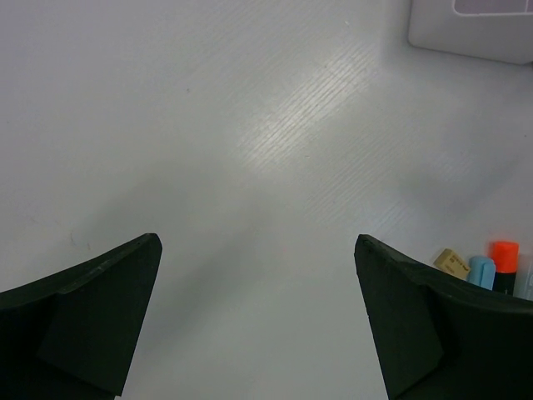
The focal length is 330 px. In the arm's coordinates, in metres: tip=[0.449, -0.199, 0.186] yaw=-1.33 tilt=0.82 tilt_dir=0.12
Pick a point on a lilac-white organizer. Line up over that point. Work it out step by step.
Lilac-white organizer: at (493, 29)
Where the gripper would land: (241, 208)
Offset right in the image ≈ 0.215 m
Offset up in the image ≈ 0.155 m
Image right, in the arm's axes = (cos(yaw), sin(yaw)) = (cos(-1.33), sin(-1.33)) = (0.238, -0.971)
Image up, in the arm's axes = (-sin(yaw), cos(yaw)) = (0.971, 0.238)
Move = offset right * image right + offset up * image up = 0.215 * (0.238, -0.971) + 0.155 * (0.971, 0.238) = (0.202, -0.172) m
Target = tip + move = (0.449, -0.199) + (0.202, -0.172) = (0.651, -0.371) m
Distance to move = sqrt(0.202^2 + (-0.172)^2) = 0.265 m
Lined up already (within 0.02 m)? 0.265 >= 0.02, so no
